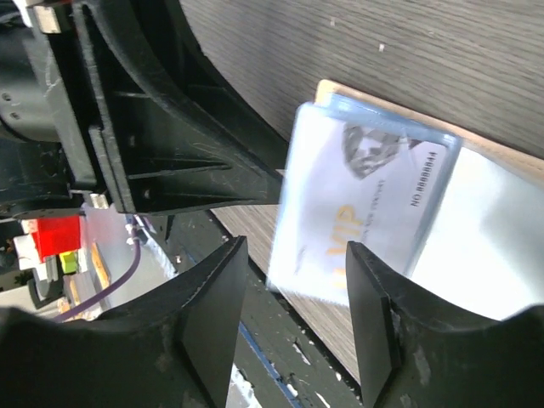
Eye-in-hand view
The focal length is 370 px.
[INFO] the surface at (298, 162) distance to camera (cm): 16.1
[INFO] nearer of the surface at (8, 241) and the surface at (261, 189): surface at (261, 189)
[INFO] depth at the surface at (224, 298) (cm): 11.1
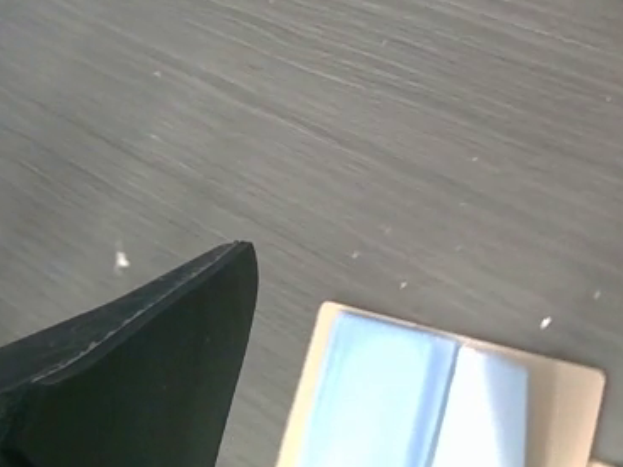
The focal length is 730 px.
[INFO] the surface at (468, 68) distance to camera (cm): 40.3
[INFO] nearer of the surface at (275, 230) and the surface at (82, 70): surface at (275, 230)
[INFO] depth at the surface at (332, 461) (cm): 38.9
